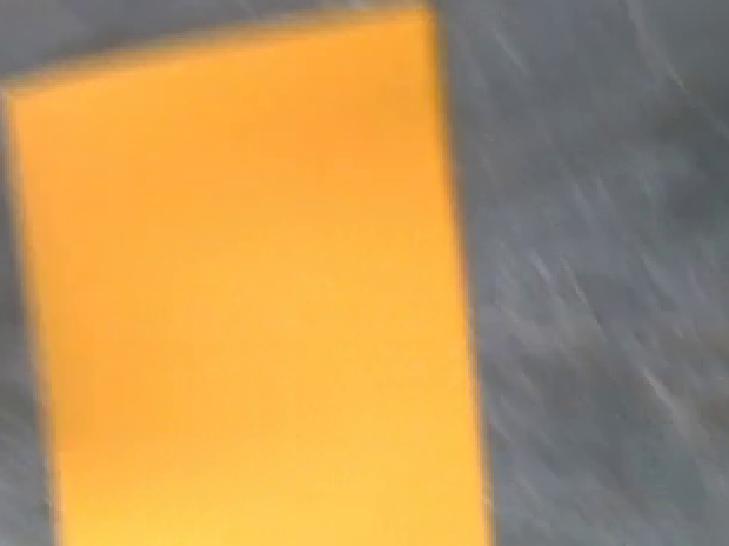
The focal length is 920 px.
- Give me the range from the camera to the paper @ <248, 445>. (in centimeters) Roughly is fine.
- Approximately 18 cm.
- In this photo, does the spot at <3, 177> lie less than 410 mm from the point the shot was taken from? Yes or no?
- yes
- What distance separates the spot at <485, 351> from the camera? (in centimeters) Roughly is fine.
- Looks like 16 cm.
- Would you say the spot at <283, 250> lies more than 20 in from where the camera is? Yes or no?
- no
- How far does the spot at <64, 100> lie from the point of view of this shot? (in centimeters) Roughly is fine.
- Close to 19 cm.
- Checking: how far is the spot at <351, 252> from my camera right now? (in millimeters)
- Somewhere near 168 mm.
